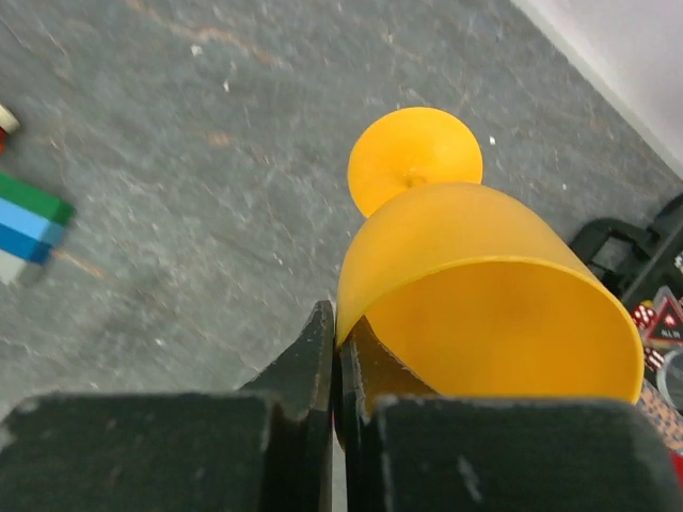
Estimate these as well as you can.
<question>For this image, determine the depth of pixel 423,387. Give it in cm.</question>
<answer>7.9 centimeters, roughly.</answer>
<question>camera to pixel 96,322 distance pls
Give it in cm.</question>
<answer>Roughly 41.0 centimeters from the viewpoint.</answer>
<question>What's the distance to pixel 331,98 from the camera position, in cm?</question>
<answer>Estimated at 47.9 centimeters.</answer>
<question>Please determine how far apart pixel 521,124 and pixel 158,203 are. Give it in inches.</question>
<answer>Around 15.6 inches, point to point.</answer>
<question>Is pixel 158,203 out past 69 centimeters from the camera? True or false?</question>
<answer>False</answer>
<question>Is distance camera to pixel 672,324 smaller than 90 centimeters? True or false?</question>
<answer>True</answer>
